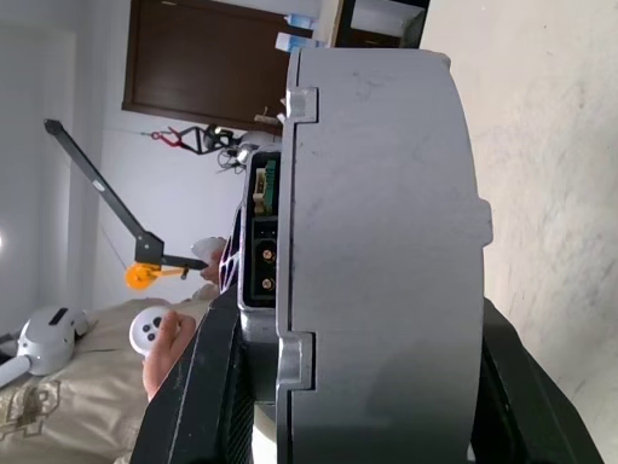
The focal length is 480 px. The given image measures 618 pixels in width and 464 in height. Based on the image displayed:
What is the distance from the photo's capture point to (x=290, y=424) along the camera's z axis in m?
0.064

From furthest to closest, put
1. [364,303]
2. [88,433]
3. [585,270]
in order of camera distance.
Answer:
[88,433], [585,270], [364,303]

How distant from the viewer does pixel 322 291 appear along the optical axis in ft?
0.207

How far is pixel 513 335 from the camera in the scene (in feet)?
0.251

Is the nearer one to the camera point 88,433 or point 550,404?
point 550,404

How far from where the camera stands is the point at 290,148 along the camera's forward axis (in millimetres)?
69

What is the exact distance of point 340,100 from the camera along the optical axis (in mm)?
73

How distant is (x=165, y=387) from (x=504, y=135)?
37.5cm

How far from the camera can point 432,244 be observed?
64 millimetres

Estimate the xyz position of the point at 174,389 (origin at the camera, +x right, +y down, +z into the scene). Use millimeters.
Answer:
(-19, 23, 68)

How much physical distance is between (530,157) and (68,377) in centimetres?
69.6

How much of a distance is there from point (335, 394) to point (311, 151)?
0.110 feet

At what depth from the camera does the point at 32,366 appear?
712 mm

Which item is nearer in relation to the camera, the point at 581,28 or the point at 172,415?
the point at 172,415

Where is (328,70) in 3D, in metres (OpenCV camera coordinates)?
(0.003, -0.026, 0.077)

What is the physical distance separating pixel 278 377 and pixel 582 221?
0.895 ft

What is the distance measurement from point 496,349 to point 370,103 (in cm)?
4.2

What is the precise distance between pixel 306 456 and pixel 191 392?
0.018m

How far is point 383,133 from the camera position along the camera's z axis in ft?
0.229

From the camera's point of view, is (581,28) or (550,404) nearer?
(550,404)

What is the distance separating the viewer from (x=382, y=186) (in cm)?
6.6

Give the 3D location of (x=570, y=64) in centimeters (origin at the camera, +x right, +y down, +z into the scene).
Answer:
(17.0, -10.9, 31.4)

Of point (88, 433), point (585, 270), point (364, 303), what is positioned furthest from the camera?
point (88, 433)
